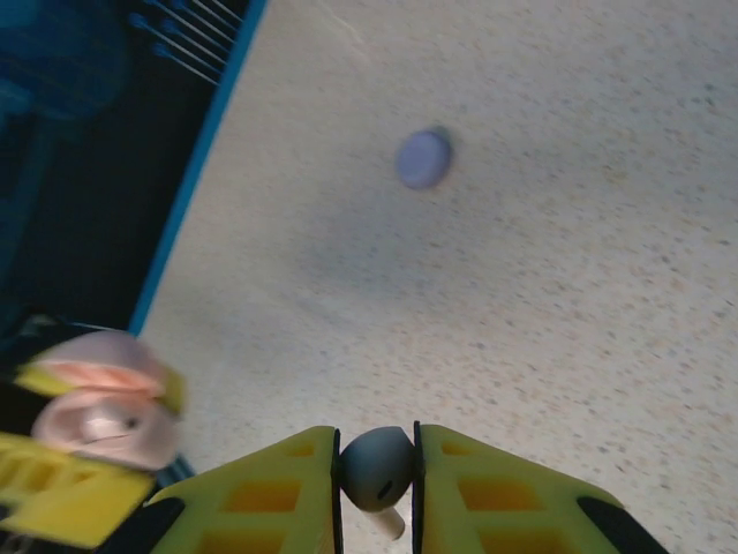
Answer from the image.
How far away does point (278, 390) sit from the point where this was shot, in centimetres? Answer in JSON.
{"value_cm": 44.1}

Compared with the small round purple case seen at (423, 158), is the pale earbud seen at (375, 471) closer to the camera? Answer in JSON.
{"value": true}

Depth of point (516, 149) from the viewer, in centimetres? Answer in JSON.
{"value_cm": 33.5}

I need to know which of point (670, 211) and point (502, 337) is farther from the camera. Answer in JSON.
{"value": "point (502, 337)"}

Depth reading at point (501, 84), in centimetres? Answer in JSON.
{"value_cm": 35.8}

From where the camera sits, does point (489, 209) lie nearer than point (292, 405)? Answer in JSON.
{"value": true}

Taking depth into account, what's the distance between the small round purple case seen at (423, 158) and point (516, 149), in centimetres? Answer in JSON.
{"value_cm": 7.3}

